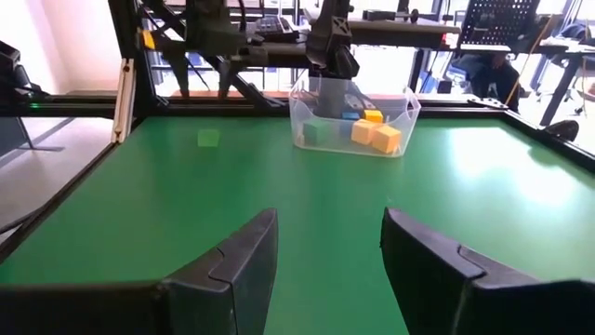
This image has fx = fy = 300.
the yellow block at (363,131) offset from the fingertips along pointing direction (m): 0.354
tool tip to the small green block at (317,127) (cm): 36.8
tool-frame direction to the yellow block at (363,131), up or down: down
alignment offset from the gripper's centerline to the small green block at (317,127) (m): 0.010 right, 0.048 down
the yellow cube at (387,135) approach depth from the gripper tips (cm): 35.3
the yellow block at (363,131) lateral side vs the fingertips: right
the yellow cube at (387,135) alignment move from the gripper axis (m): 0.116 right, 0.058 down
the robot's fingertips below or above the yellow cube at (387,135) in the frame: below
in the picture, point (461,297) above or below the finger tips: below
